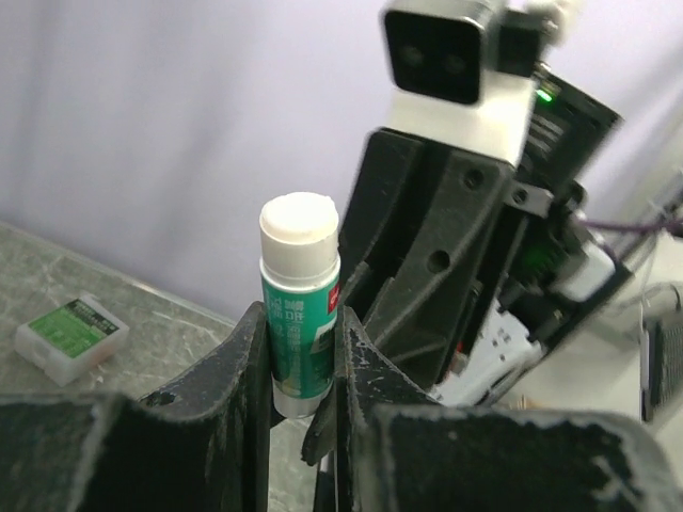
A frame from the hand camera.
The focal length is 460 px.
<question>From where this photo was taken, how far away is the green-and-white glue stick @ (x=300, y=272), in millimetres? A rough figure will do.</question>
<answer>Around 104 mm.</answer>
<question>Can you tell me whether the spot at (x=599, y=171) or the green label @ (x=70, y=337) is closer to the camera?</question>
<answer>The green label @ (x=70, y=337).</answer>
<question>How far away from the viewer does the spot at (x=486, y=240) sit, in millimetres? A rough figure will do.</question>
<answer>Around 170 mm.</answer>
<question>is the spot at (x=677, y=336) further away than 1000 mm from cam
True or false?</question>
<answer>False.</answer>
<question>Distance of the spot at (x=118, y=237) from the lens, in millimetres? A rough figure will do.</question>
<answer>Around 782 mm.</answer>
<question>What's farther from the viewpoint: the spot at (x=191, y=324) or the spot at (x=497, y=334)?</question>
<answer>The spot at (x=191, y=324).</answer>
